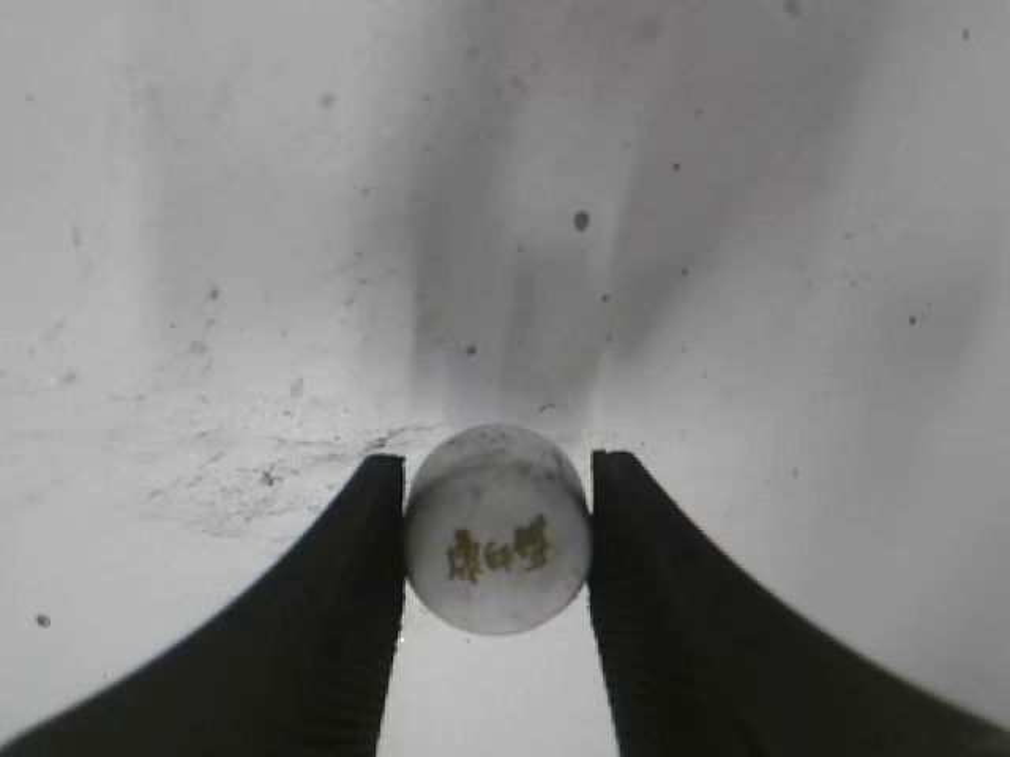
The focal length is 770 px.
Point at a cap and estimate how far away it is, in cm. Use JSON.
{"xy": [497, 529], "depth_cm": 11.0}
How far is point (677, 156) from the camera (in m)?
0.124
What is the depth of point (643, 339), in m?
0.137
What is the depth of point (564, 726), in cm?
17.3
